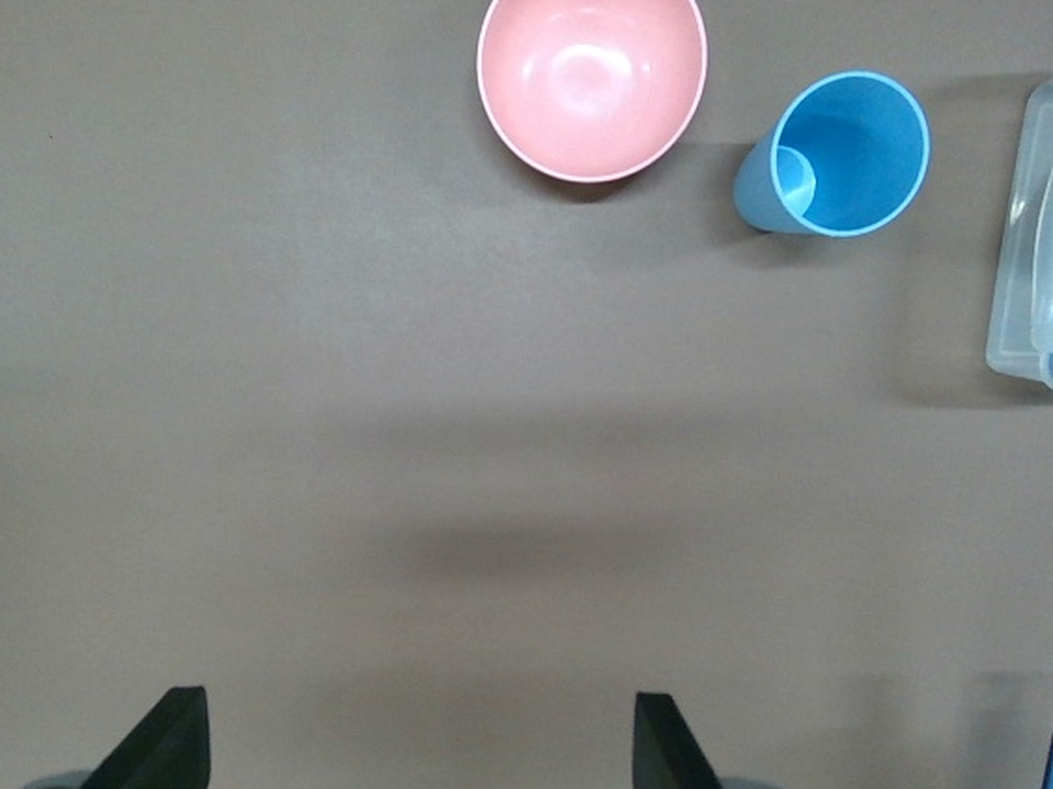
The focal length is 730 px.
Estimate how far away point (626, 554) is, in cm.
53.0
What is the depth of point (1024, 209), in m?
0.470
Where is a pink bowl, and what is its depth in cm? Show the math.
Position in the image: (589, 77)
Endpoints: (480, 88), (701, 88)
Apparent size = 701 − 480 = 221 px
Physical size ≈ 13.0 cm
Depth = focal length × physical size / apparent size = 730 × 13.0 / 221 = 42.9 cm
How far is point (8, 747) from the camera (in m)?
0.574
